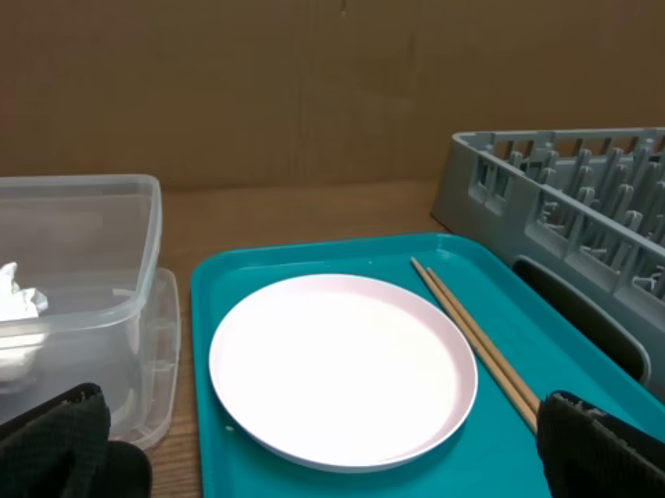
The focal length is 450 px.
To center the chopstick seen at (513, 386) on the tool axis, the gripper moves 13.6 cm to the right and 15.8 cm down.
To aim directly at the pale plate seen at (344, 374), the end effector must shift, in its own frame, down.
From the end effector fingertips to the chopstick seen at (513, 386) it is 27.3 cm.
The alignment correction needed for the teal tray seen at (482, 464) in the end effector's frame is 9.6 cm to the right and 16.4 cm down.
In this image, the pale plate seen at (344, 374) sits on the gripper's right.
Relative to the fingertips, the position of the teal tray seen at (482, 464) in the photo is lower.
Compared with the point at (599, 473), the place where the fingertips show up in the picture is higher.
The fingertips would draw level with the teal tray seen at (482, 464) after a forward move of 11.6 cm.
